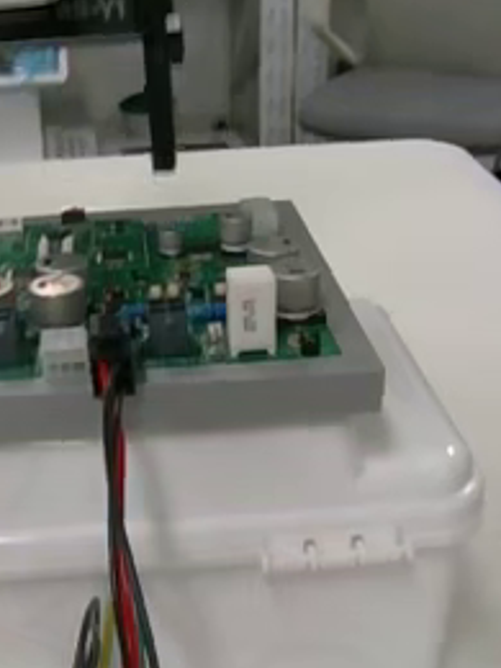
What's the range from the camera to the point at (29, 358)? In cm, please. 31.4 cm.
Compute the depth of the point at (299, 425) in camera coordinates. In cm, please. 31.7 cm.
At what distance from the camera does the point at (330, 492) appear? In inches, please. 12.6 in.
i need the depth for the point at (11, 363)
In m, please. 0.309 m.
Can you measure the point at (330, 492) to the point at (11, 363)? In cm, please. 10.8 cm.
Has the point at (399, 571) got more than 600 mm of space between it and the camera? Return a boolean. False
